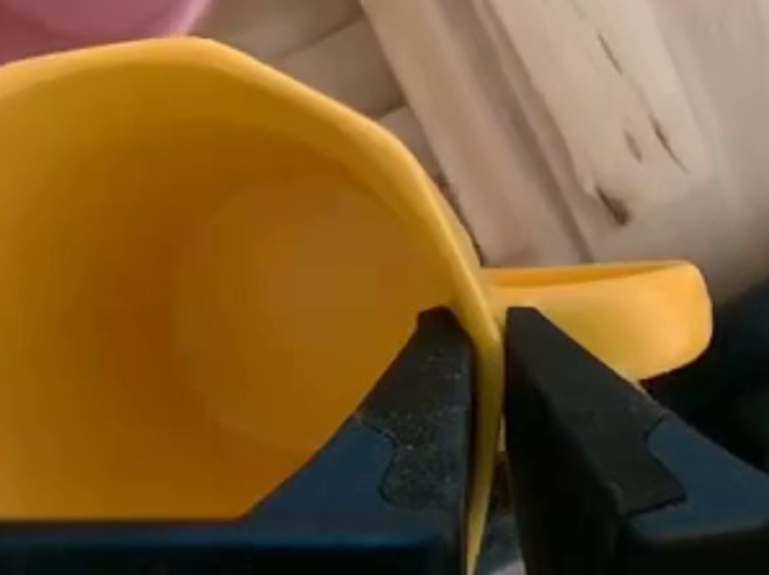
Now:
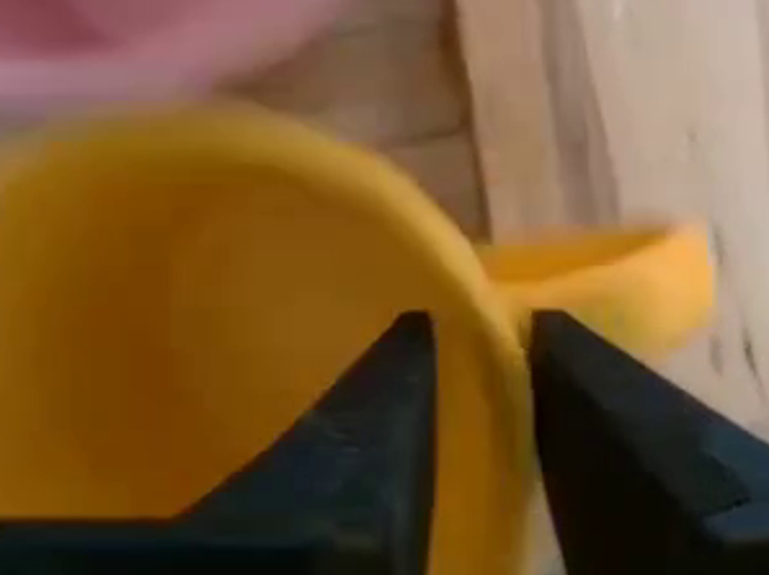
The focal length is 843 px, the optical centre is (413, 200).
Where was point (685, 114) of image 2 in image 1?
out of view
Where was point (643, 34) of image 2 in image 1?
out of view
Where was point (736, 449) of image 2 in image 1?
on the gripper
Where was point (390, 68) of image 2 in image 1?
out of view
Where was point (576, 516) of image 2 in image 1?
on the gripper
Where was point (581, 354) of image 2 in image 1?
on the gripper
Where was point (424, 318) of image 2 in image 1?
on the gripper
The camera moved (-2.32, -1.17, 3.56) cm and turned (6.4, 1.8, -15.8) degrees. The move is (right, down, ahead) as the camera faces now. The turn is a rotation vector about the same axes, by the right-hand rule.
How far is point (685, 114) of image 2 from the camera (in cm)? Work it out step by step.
In image 1: out of view, so can't triangulate
Depth ≈ 20.8 cm
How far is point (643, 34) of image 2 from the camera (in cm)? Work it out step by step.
In image 1: out of view, so can't triangulate
Depth ≈ 20.2 cm
